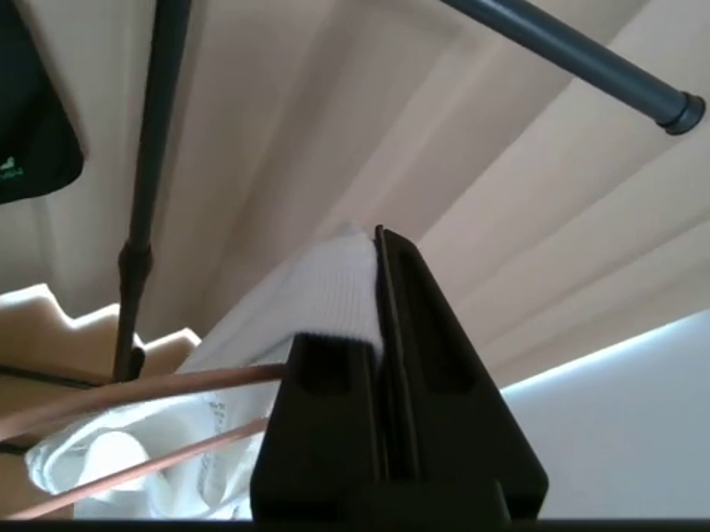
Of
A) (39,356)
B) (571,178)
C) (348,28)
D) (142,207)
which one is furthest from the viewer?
(39,356)

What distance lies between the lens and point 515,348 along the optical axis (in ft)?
3.710

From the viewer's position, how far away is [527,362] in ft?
3.918

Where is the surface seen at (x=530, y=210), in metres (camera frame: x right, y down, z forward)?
(0.261, -0.084, 0.745)

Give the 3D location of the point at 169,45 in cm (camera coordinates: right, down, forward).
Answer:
(-10.9, -12.9, 27.6)

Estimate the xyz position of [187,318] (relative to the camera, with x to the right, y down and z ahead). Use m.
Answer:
(-0.435, 0.134, 1.220)

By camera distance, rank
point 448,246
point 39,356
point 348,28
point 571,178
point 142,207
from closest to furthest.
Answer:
point 142,207
point 348,28
point 571,178
point 448,246
point 39,356

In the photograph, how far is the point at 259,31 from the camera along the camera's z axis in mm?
548

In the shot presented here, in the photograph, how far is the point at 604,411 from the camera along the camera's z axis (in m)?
1.091

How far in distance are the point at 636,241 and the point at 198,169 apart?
2.247 ft

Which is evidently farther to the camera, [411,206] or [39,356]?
[39,356]

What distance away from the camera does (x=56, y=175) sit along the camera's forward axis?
64.7cm

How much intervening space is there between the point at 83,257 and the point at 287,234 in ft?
1.471

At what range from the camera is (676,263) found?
2.672 ft

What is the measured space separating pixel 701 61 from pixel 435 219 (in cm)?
37.7

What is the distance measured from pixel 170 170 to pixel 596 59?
22.90 inches

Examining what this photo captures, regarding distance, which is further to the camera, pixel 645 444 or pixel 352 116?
pixel 645 444

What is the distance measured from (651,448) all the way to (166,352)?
1.124m

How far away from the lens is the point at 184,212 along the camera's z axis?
0.786 meters

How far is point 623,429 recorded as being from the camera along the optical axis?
103.8cm

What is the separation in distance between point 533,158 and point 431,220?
18.6cm

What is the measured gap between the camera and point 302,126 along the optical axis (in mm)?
670
